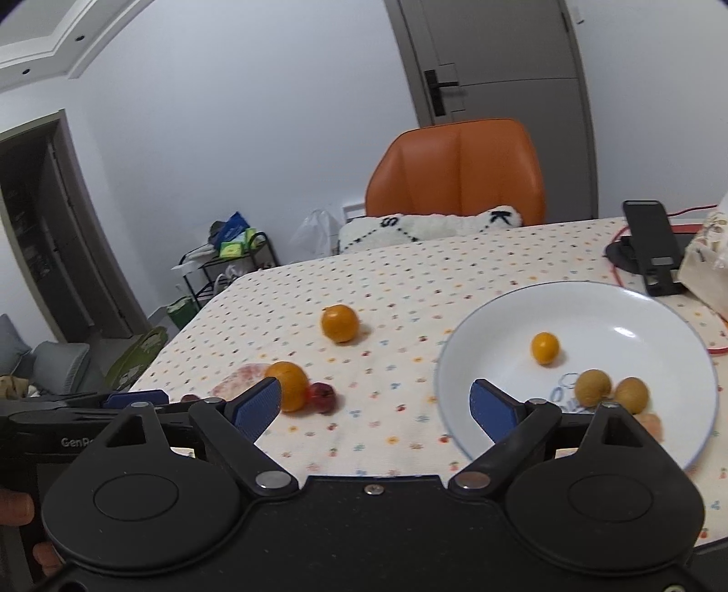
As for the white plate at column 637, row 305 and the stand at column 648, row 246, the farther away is the stand.
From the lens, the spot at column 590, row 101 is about one hundred twenty centimetres away.
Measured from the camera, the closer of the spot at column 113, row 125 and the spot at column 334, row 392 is the spot at column 334, row 392.
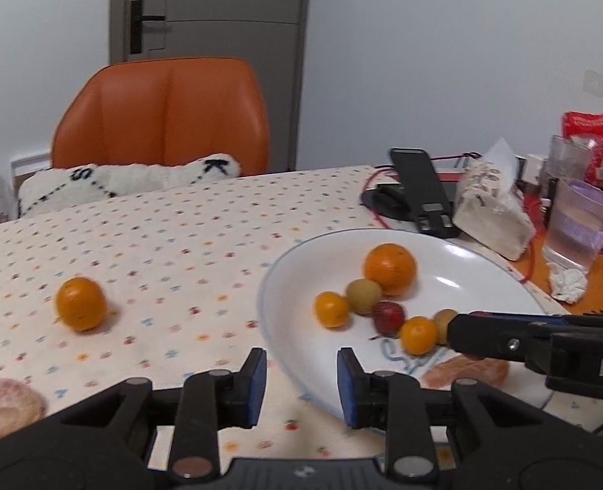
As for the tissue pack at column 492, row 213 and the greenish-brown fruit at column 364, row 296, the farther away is the tissue pack.
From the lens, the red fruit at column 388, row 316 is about twenty-four centimetres away.
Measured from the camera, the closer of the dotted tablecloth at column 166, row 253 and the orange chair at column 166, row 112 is the dotted tablecloth.
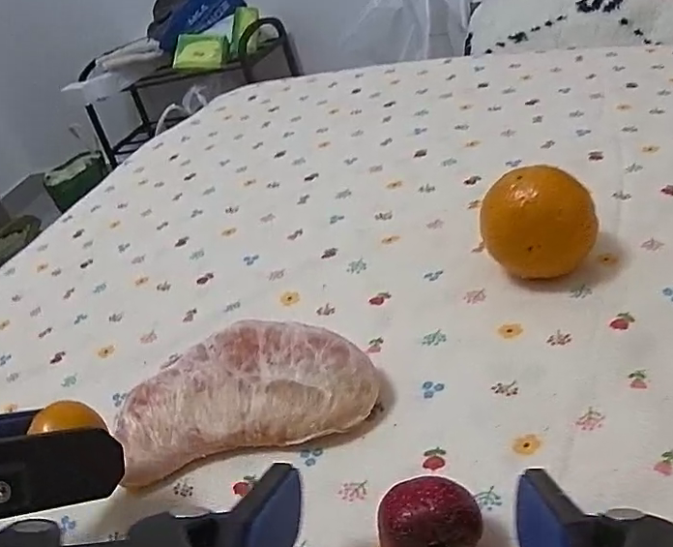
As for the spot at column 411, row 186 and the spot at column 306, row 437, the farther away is the spot at column 411, row 186.
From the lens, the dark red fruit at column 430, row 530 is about fifteen centimetres away.
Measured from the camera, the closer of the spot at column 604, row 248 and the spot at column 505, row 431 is the spot at column 505, row 431.
